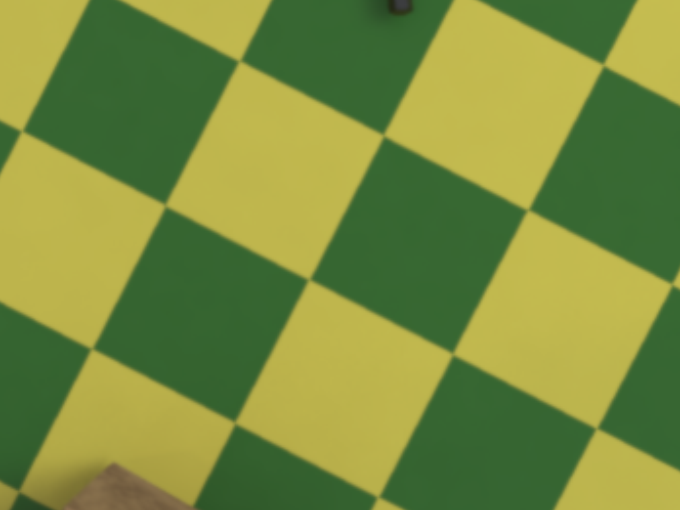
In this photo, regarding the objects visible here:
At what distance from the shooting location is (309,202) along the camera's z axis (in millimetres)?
163

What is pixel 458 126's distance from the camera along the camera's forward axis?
0.538 ft

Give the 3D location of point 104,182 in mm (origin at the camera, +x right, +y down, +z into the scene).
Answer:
(-48, -15, 162)

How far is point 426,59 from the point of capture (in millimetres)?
164

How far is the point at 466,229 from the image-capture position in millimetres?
164

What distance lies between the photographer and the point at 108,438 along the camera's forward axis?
0.529 ft

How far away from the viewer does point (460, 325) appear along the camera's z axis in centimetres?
16.3

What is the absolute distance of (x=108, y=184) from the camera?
162mm

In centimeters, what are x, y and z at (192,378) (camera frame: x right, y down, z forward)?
(-3.0, 2.5, 16.2)

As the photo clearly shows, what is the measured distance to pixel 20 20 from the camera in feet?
0.533

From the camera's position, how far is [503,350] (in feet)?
0.536
